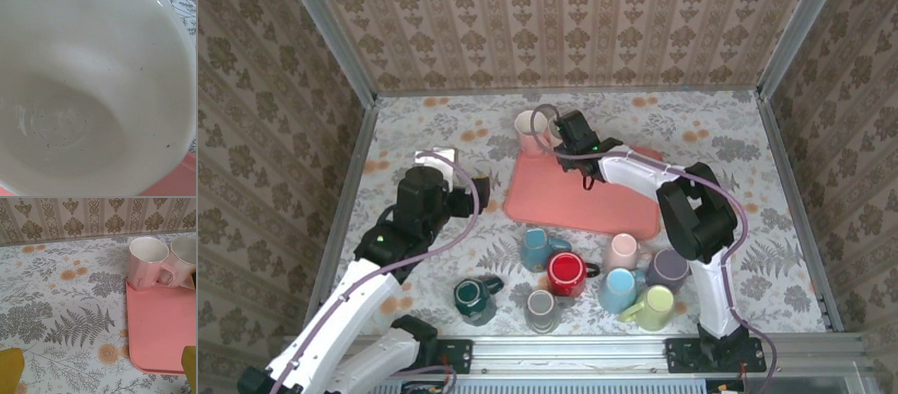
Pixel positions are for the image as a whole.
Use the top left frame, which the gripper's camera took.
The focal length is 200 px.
Q1. fingertips—the pale pink ceramic mug @ (x=63, y=100) distance? I need it in cm.
A1. 6

